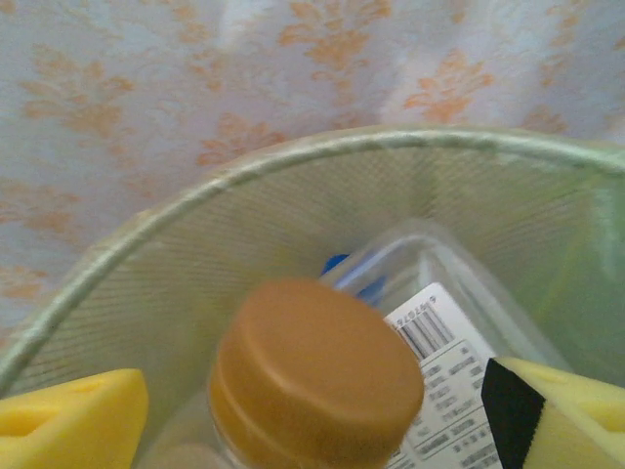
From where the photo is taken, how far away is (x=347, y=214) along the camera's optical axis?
0.176m

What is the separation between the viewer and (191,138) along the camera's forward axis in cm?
23.8

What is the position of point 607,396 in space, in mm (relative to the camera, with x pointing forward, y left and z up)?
(70, -55, -29)

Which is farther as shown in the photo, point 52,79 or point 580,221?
point 52,79

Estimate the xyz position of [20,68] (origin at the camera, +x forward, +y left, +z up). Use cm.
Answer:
(18.8, 14.2, 8.2)

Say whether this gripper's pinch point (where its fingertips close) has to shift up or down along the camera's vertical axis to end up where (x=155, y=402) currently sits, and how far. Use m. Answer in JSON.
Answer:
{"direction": "down", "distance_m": 0.037}

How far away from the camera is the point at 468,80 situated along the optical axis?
0.247m

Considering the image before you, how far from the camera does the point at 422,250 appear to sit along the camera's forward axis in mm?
178

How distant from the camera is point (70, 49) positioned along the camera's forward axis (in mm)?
186

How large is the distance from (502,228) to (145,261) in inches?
5.45

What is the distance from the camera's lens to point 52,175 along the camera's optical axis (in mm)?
238

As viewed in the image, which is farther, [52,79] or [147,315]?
[52,79]

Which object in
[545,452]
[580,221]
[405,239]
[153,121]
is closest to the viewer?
[545,452]

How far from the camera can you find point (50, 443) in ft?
0.207

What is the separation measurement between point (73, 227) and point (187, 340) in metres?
0.164

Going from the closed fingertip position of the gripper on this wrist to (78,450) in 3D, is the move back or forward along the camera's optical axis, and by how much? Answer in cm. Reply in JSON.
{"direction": "back", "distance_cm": 2.4}

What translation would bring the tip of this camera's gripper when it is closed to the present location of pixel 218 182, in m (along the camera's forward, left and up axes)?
(0.057, 0.036, 0.056)

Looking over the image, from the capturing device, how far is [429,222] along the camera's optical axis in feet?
0.564

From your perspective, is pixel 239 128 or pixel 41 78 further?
pixel 239 128

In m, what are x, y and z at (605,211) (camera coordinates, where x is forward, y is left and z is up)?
(0.123, -0.096, 0.008)

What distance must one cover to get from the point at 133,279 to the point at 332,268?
9.5 centimetres

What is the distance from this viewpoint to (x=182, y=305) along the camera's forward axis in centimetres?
16.2

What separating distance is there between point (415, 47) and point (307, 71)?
0.213 feet

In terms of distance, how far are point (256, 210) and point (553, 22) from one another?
0.215 m

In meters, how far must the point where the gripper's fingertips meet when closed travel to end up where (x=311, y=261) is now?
0.102

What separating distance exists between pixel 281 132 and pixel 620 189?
0.592 ft

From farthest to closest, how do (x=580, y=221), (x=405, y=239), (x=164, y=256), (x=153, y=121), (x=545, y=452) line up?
(x=153, y=121) → (x=405, y=239) → (x=164, y=256) → (x=580, y=221) → (x=545, y=452)
